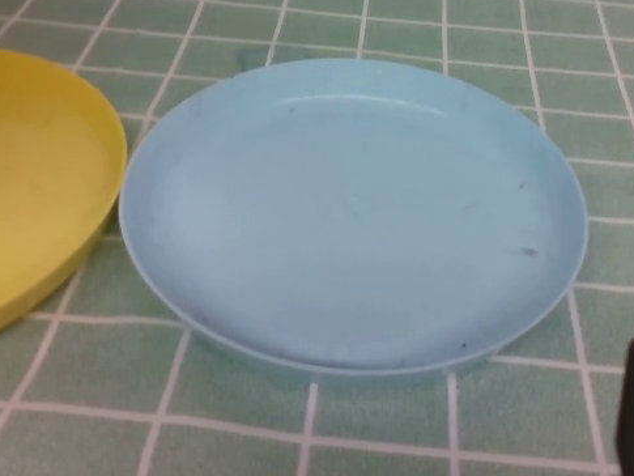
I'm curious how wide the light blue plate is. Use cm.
19.0
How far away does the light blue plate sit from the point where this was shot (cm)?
34.1
